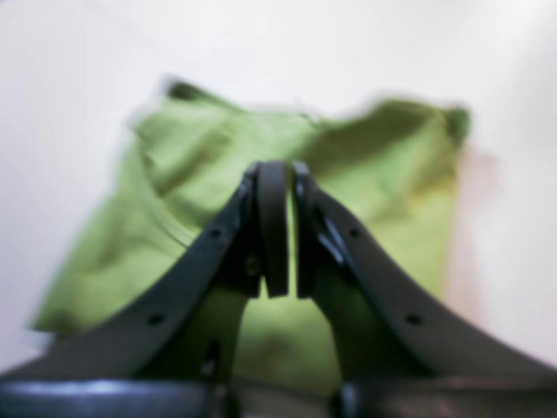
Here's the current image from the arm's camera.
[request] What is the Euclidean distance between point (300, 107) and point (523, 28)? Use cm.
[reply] 23 centimeters.
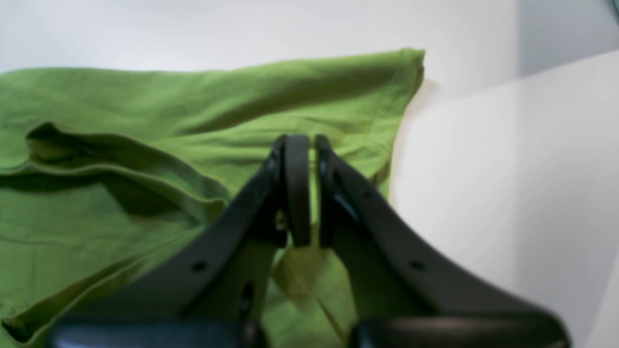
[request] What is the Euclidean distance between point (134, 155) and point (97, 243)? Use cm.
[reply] 6 centimeters.
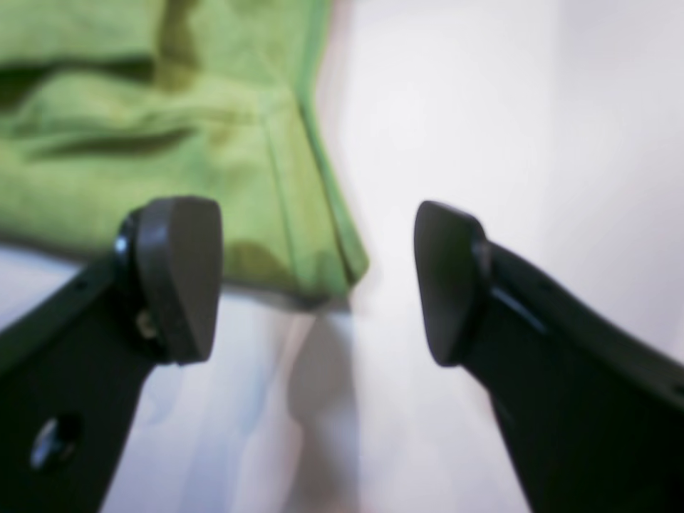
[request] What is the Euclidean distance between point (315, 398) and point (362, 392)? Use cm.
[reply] 2 centimeters.
